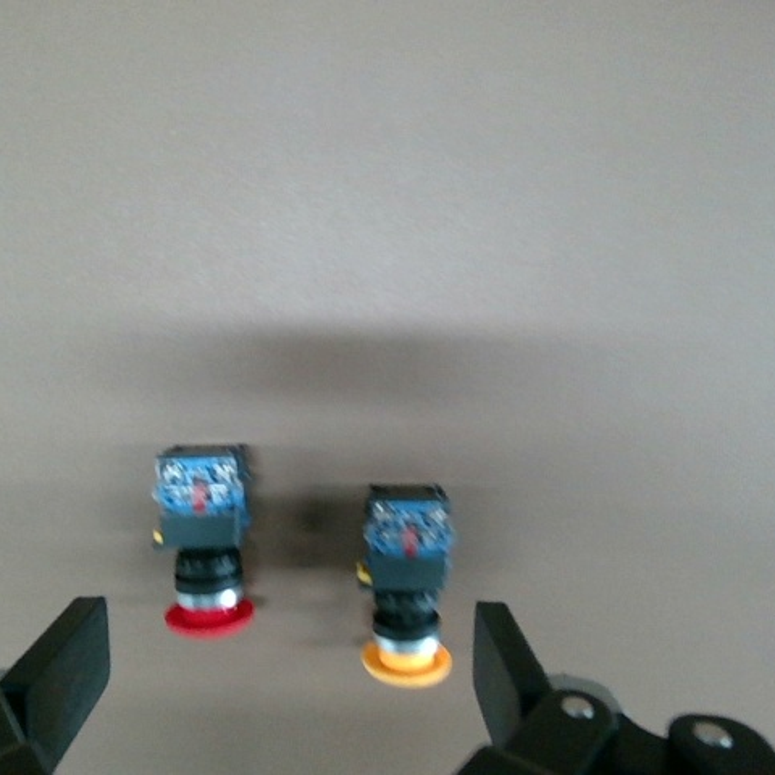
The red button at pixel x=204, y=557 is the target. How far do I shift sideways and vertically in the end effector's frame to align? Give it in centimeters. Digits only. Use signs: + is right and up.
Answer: -4.5, -2.2
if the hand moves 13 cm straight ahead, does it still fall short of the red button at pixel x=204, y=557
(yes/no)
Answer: no
